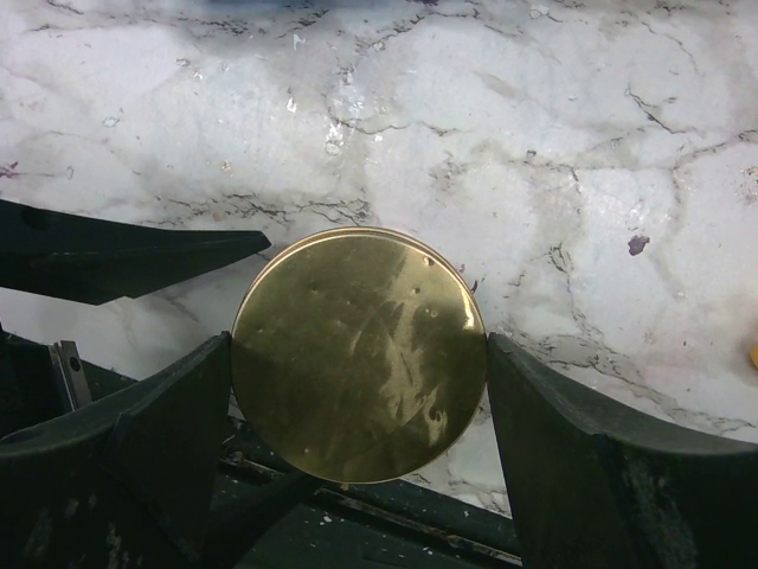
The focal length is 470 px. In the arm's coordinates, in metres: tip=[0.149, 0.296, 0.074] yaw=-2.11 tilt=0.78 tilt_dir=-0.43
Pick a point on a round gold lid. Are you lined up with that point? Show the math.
Round gold lid: at (359, 346)
Where the gripper would land if lowered vertically: (364, 348)
Gap right in the image ≈ 0.000 m
Gap up in the image ≈ 0.002 m
Image right, in the arm's axes = (cos(yaw), sin(yaw)) = (cos(-2.11), sin(-2.11)) = (-0.513, -0.858)
Image up, in the arm's axes = (-sin(yaw), cos(yaw)) = (0.858, -0.513)
Move = gap right * image right + gap up * image up = 0.000 * (-0.513, -0.858) + 0.002 * (0.858, -0.513) = (0.002, -0.001) m
New position = tip + move = (0.149, 0.296) + (0.002, -0.001) = (0.151, 0.295) m
Length of the move = sqrt(0.002^2 + (-0.001)^2) = 0.002 m
Lined up (within 0.02 m)? 0.002 < 0.02, so yes
